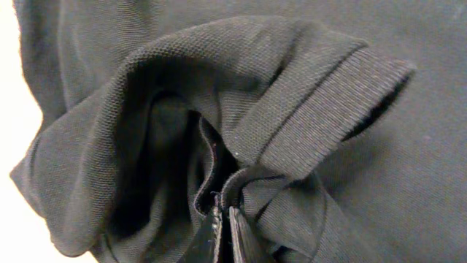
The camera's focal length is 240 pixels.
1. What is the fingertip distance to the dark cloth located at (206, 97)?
approx 5 cm
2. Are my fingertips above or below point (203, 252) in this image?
above
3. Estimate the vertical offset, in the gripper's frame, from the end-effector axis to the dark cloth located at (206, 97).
5 cm up
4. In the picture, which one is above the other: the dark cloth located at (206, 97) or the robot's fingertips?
the dark cloth located at (206, 97)
